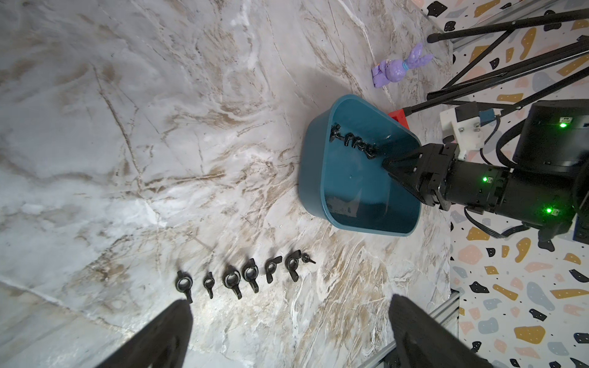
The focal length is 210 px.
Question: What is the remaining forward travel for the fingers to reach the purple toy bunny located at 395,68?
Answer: Approximately 33.8cm.

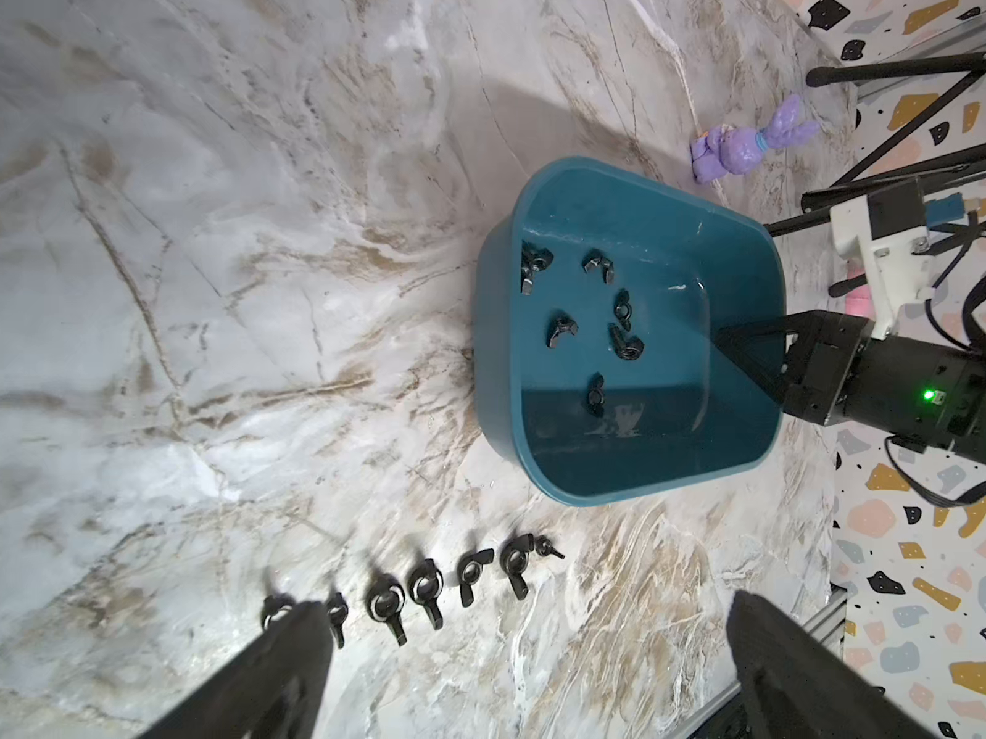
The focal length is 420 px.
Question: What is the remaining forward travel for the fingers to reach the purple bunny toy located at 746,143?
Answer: Approximately 31.4cm.

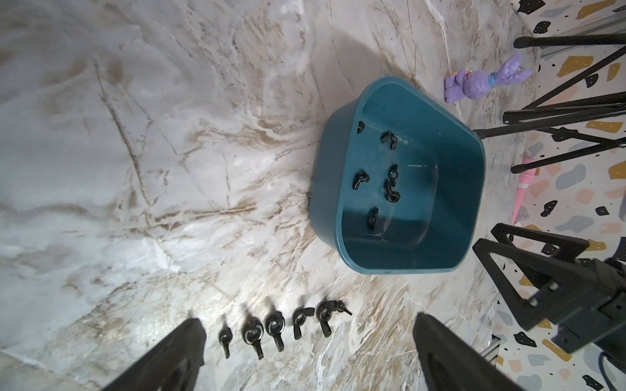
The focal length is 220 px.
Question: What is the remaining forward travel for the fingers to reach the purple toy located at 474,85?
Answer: Approximately 26.8cm.

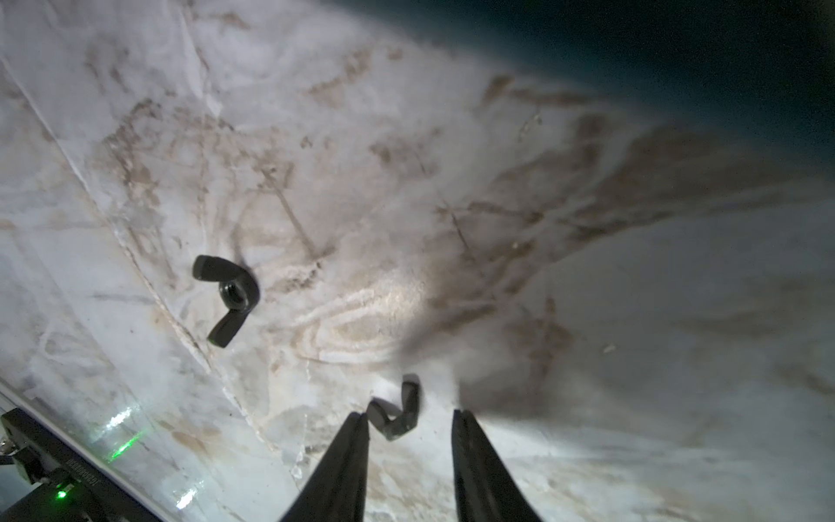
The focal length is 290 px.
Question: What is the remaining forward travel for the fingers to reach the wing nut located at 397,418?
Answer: Approximately 0.8cm.

